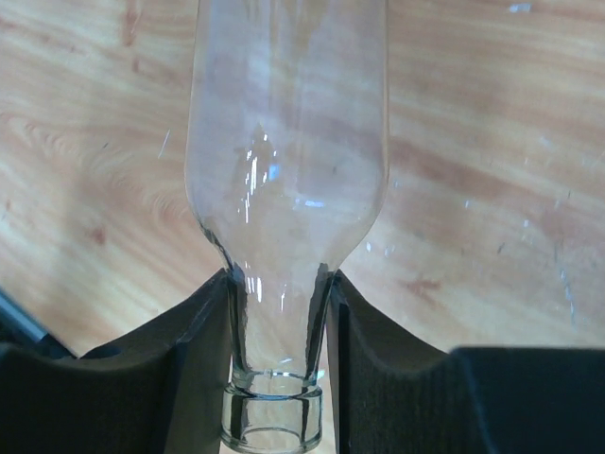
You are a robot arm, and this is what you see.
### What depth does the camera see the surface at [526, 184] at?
203 mm

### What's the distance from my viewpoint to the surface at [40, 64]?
355 mm

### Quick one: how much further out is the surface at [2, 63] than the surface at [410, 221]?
150 mm

